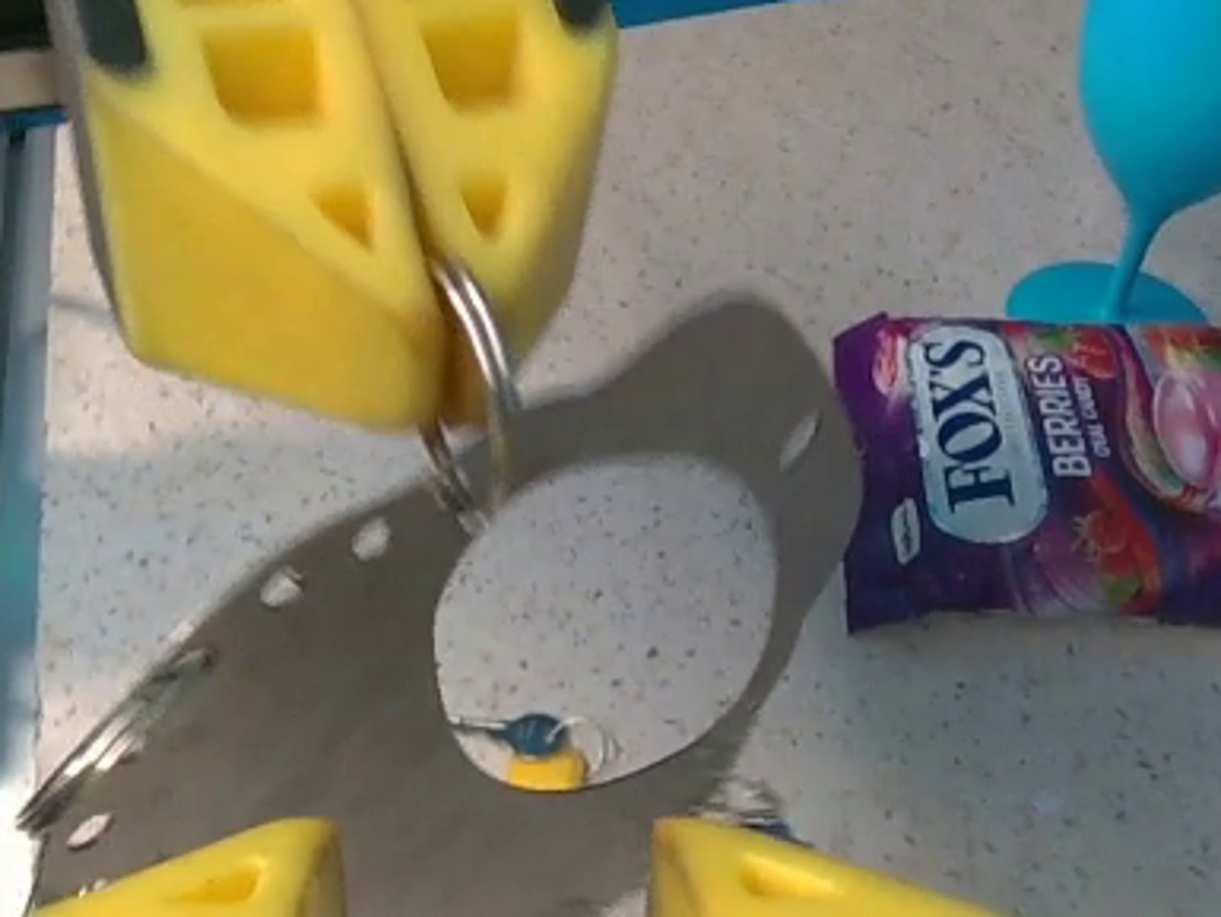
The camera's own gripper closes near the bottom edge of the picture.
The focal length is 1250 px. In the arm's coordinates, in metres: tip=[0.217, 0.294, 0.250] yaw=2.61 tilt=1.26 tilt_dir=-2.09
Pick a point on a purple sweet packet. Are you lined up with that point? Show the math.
Purple sweet packet: pixel (1060, 471)
Spot straight below the gripper: below the image
Error right in the image ≈ 0.171 m
Error up in the image ≈ 0.226 m
Image right, in the arm's axes = (cos(yaw), sin(yaw)) = (cos(2.61), sin(2.61)) = (-0.862, 0.507)
Image up, in the arm's axes = (-sin(yaw), cos(yaw)) = (-0.507, -0.862)
Move = error right * image right + error up * image up = 0.171 * (-0.862, 0.507) + 0.226 * (-0.507, -0.862) = (-0.262, -0.108) m
New position = tip + move = (0.217, 0.294) + (-0.262, -0.108) = (-0.045, 0.186) m
Distance to move = sqrt((-0.262)^2 + (-0.108)^2) = 0.283 m
Lined up (within 0.02 m)? 0.283 >= 0.02, so no
